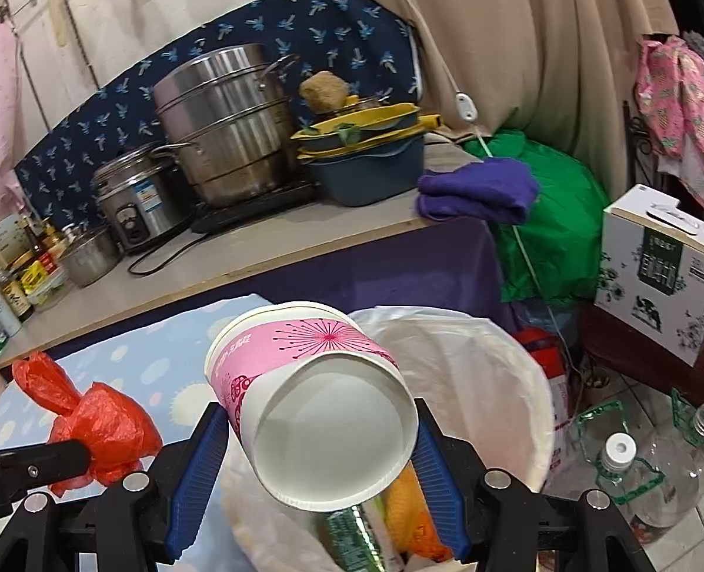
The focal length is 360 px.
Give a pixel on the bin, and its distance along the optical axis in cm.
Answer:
(491, 370), 28.6 cm

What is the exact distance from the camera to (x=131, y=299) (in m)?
0.591

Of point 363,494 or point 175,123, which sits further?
point 175,123

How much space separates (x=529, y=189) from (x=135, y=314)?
668mm

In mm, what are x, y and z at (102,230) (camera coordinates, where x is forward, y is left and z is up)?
(805, 662, 166)

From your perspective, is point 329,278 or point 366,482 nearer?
point 366,482

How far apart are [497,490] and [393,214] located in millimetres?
508

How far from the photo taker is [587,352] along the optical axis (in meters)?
0.645

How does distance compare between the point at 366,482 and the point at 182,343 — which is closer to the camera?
the point at 366,482

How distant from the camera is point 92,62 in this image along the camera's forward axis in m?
0.848

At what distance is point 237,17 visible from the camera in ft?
2.568

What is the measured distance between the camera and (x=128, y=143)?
0.931 m

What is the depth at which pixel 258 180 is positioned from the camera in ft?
2.325

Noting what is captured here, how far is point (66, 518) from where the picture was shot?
0.052 meters

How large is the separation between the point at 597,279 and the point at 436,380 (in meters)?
0.512

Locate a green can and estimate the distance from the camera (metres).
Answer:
(356, 541), 0.285 metres

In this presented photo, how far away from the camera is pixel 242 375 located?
10.1 cm

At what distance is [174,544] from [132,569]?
1.5 cm

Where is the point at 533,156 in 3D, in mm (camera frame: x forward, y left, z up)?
(783, -451, 324)

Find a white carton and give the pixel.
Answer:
[661,271]
